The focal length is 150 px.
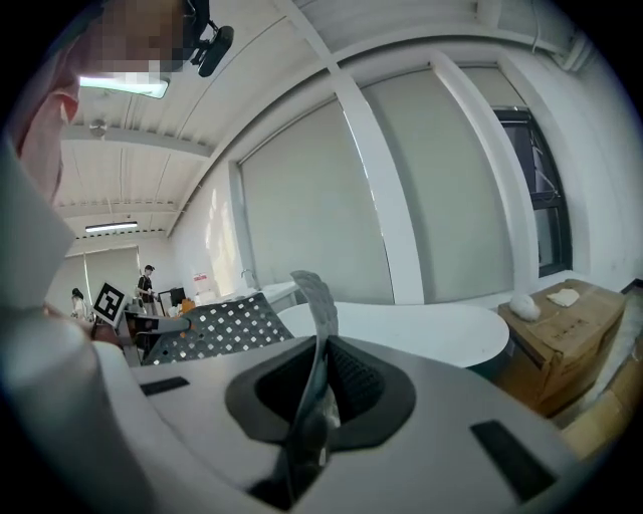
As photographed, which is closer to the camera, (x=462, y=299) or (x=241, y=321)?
(x=241, y=321)

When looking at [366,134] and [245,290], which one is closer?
[366,134]

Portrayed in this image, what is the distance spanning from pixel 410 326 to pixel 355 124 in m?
1.594

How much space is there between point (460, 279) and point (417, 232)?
0.503 metres

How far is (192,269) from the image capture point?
103.89 inches

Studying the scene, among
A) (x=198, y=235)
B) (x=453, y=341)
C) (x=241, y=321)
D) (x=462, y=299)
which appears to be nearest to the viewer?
(x=241, y=321)

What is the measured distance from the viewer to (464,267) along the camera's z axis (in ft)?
2.962

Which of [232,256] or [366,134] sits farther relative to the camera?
[232,256]

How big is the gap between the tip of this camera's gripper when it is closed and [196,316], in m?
0.306

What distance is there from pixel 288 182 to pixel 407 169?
112.7 centimetres

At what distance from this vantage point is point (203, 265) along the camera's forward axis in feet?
7.616

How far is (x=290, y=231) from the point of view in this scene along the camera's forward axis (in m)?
1.531

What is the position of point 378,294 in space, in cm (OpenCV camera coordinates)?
(46.0, 29.3, 123.7)

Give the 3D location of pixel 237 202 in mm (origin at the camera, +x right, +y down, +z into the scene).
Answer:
(-1136, -763, 1769)

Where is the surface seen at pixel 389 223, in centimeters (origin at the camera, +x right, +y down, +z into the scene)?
(45.5, -25.8, 99.8)

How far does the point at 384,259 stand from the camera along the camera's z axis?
118.4 centimetres

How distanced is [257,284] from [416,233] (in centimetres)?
182.4

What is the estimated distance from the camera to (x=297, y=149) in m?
1.371

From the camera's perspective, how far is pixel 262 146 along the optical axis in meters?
1.568

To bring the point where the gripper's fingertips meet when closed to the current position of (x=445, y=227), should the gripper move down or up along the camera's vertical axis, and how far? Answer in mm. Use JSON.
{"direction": "up", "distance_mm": 297}

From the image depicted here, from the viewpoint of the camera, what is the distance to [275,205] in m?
1.577

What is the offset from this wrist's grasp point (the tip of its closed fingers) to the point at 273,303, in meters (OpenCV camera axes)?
(-0.386, 0.287, 1.025)

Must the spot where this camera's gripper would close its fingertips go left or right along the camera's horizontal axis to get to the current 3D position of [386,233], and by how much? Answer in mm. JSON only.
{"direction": "right", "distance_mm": 445}

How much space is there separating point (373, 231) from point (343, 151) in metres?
0.780

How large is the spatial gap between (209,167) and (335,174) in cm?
200.5

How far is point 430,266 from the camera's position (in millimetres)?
1023

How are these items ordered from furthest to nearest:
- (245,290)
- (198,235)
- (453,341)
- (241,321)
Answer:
(198,235), (245,290), (453,341), (241,321)
